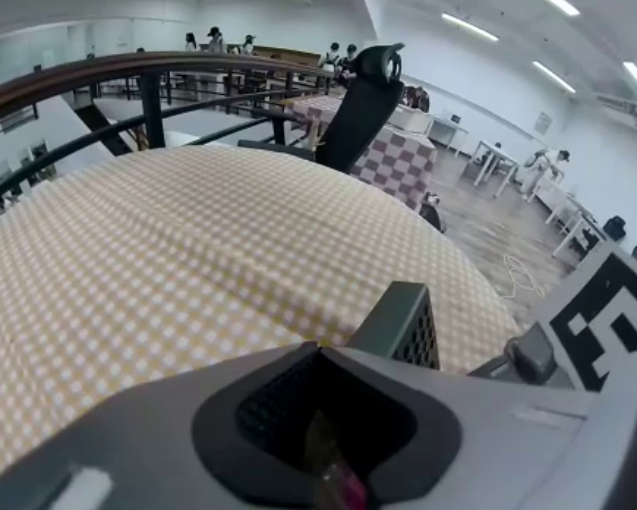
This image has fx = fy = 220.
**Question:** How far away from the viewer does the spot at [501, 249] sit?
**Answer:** 237.3cm

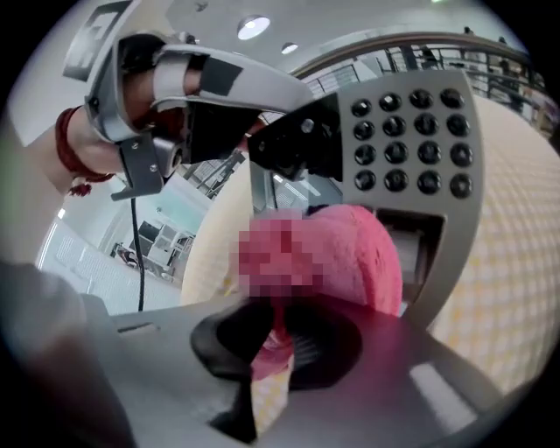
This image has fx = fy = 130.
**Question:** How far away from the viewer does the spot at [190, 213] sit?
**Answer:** 156.2cm

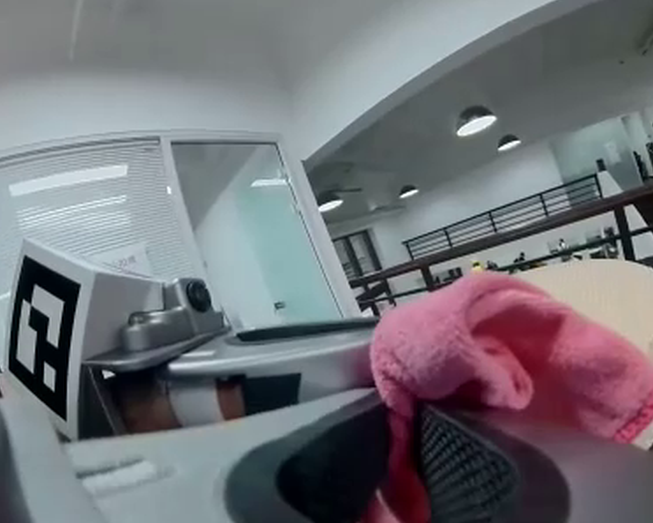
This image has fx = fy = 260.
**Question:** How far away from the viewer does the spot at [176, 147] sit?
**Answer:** 182.5cm

